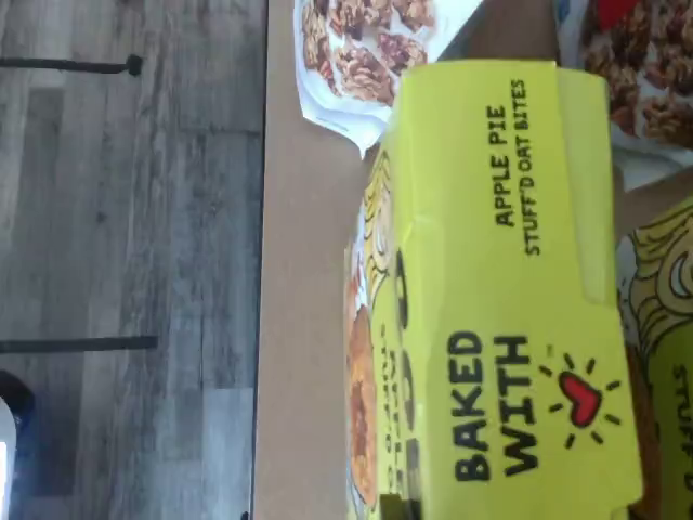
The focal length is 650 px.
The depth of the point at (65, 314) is 0.968 m.
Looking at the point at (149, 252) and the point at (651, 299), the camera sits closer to the point at (651, 299).
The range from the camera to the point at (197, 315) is 0.990 m.
